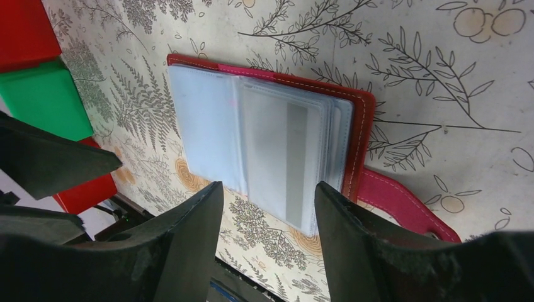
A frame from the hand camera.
<question>What is the Euclidean distance from the gripper fingertips to the red cover near <368, 187>?
A. 2.8cm B. 5.4cm</question>
<answer>B</answer>
